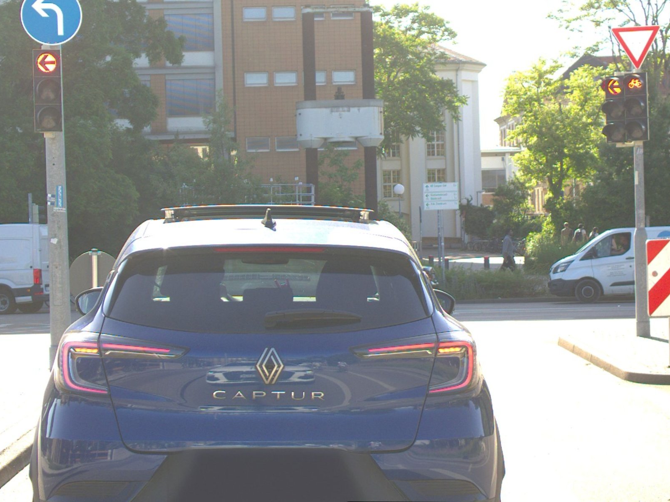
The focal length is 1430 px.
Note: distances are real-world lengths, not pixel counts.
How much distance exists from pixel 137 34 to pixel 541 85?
2779 centimetres

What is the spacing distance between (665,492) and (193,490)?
421cm

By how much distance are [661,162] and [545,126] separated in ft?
125

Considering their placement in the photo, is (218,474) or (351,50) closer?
(218,474)

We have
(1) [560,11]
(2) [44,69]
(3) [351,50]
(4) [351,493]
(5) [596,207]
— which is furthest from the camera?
(3) [351,50]

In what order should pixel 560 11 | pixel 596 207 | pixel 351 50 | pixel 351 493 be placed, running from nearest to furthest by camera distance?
1. pixel 351 493
2. pixel 560 11
3. pixel 596 207
4. pixel 351 50

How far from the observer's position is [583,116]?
76.2 meters

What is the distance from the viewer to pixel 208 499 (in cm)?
499

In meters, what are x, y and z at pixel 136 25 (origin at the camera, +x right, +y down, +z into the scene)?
(-8.40, -9.45, 60.48)

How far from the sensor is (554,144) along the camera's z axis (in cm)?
7672

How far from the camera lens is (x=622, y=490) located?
27.3ft

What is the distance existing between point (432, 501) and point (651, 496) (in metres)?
3.58

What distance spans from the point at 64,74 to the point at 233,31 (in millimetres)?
25297

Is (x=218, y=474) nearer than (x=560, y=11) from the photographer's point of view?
Yes

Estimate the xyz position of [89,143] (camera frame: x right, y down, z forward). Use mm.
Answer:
(-9025, -3952, 52743)

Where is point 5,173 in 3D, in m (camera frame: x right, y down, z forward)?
(-11.74, -2.75, 50.97)

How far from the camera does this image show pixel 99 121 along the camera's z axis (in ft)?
175

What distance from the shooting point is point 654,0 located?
2750 inches

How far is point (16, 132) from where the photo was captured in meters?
52.7

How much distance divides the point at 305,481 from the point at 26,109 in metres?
49.6

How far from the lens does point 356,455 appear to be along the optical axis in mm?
5001

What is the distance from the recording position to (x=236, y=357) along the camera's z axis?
499 centimetres

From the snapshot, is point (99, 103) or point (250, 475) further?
point (99, 103)
